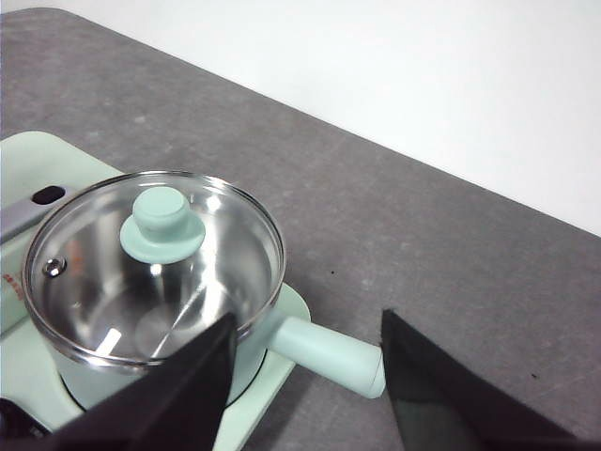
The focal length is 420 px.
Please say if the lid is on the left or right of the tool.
left
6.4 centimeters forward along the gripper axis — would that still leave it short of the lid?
Yes.
